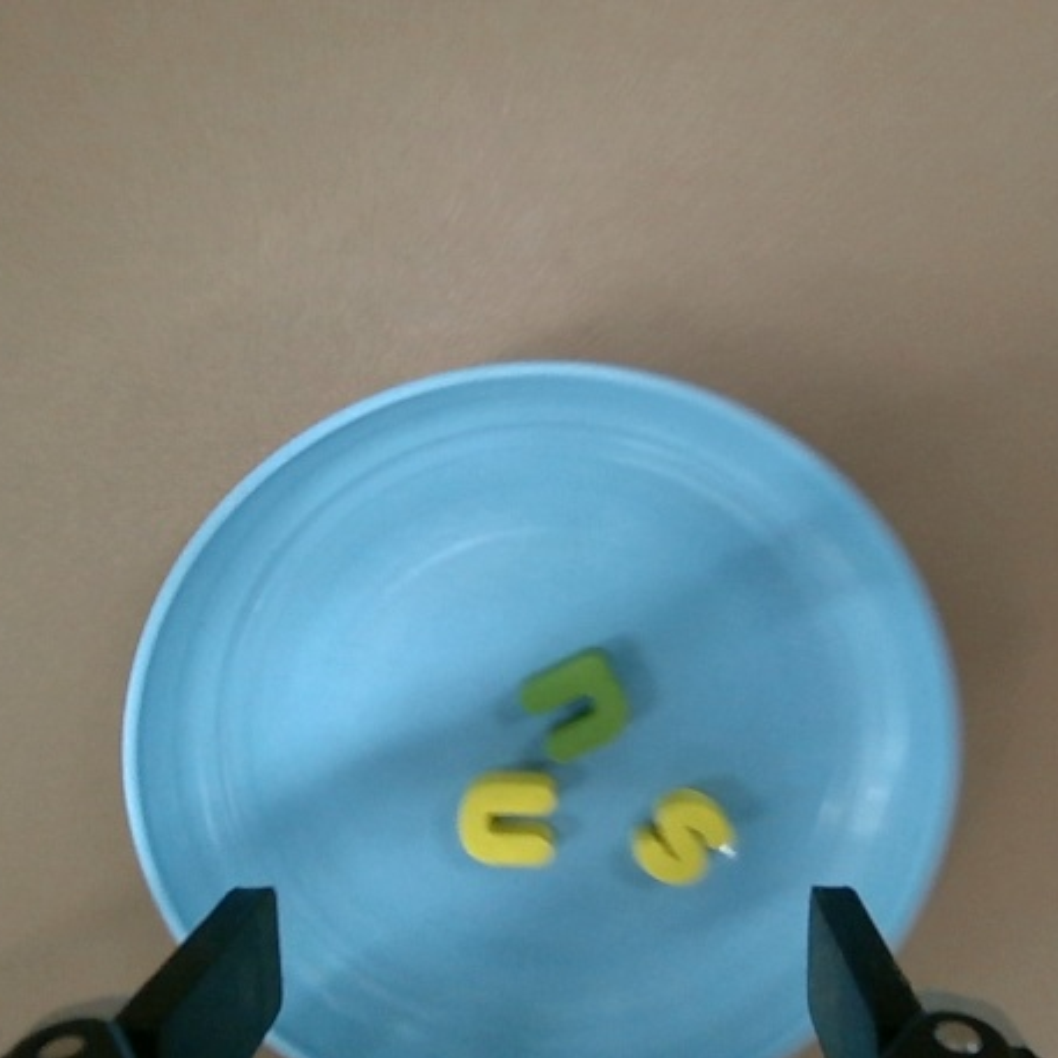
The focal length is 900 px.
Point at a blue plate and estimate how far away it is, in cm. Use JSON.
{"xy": [486, 523], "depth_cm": 22.1}
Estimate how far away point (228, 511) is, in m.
0.197
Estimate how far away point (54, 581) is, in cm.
22.2
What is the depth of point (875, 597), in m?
0.215
